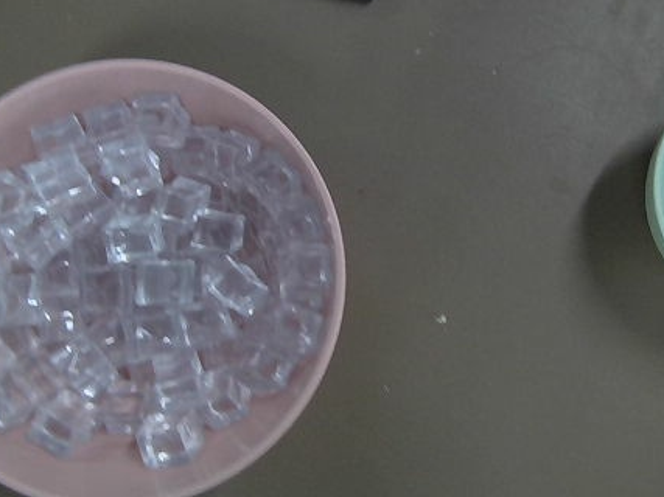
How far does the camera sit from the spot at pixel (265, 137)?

Approx. 33.4 cm.

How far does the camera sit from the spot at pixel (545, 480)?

Approx. 39.4 cm.

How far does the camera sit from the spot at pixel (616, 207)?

Approx. 40.2 cm.

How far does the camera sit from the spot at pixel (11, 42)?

Approx. 43.0 cm.

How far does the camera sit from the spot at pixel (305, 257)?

Approx. 33.9 cm.

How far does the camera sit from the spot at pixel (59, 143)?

Approx. 35.3 cm.

